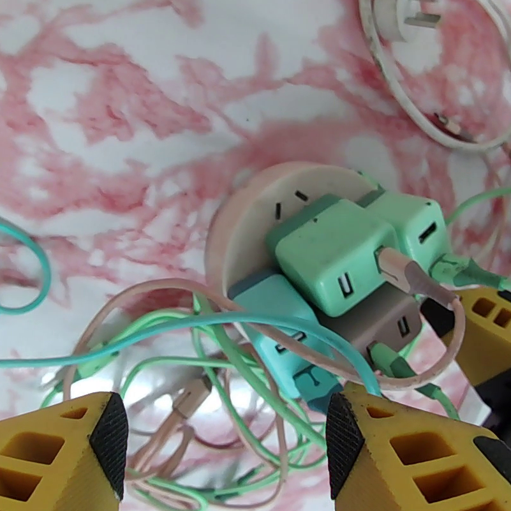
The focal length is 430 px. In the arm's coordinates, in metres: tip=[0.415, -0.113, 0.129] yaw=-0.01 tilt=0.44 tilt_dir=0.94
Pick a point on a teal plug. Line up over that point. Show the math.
Teal plug: at (326, 246)
Where the gripper would land: (134, 263)
Gap right in the image ≈ 0.066 m
Gap up in the image ≈ 0.020 m
Image right, in the arm's axes = (cos(yaw), sin(yaw)) = (cos(-0.01), sin(-0.01)) = (1.000, -0.010)
Image up, in the arm's axes = (-sin(yaw), cos(yaw)) = (0.010, 1.000)
Move = gap right · image right + gap up · image up = 0.066 · (1.000, -0.010) + 0.020 · (0.010, 1.000) = (0.066, 0.019) m
Target = tip + move = (0.415, -0.113) + (0.066, 0.019) = (0.481, -0.094) m
Distance to move = √(0.066² + 0.019²) = 0.069 m
Already lined up (within 0.02 m)? 0.069 ≥ 0.02, so no
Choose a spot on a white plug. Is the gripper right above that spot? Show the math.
White plug: at (399, 17)
Where the gripper would land: (134, 263)
Gap right in the image ≈ 0.138 m
Gap up in the image ≈ 0.132 m
Image right, in the arm's axes = (cos(yaw), sin(yaw)) = (cos(-0.01), sin(-0.01)) = (1.000, -0.010)
Image up, in the arm's axes = (-sin(yaw), cos(yaw)) = (0.010, 1.000)
Move = gap right · image right + gap up · image up = 0.138 · (1.000, -0.010) + 0.132 · (0.010, 1.000) = (0.139, 0.131) m
Target = tip + move = (0.415, -0.113) + (0.139, 0.131) = (0.554, 0.018) m
Distance to move = √(0.139² + 0.131²) = 0.191 m
Lined up (within 0.02 m)? 0.191 ≥ 0.02, so no
